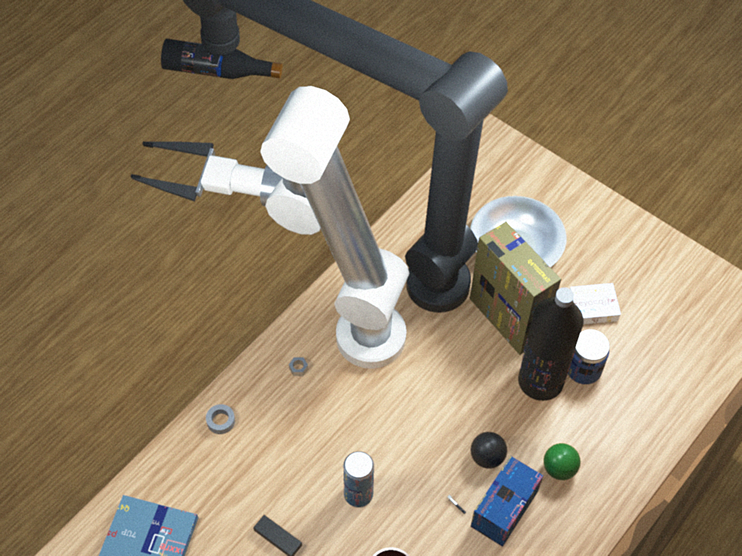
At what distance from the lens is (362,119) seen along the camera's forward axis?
349.8 cm

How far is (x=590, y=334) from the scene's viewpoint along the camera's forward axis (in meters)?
2.218

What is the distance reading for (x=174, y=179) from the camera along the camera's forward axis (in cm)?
337.2

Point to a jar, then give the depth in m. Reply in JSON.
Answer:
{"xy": [589, 357], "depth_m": 2.191}

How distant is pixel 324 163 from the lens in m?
1.823

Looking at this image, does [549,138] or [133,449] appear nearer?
[133,449]

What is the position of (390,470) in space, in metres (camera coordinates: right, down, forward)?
(0.035, 0.352, 2.173)

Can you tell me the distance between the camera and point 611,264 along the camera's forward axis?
2.419 meters

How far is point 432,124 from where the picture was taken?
1.909 meters

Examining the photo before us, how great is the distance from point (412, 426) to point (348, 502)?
19.5 centimetres

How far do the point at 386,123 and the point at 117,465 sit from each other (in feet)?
4.166

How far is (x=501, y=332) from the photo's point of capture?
232.1 centimetres

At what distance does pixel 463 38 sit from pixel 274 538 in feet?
6.683

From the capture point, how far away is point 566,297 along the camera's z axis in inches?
79.14

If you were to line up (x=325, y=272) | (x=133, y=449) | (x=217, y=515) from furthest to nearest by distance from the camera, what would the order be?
(x=133, y=449), (x=325, y=272), (x=217, y=515)

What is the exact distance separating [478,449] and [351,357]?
307 millimetres

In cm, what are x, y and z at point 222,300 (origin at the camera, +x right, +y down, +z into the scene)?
(-39.5, 6.0, 316.1)

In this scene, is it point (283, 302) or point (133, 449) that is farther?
point (283, 302)
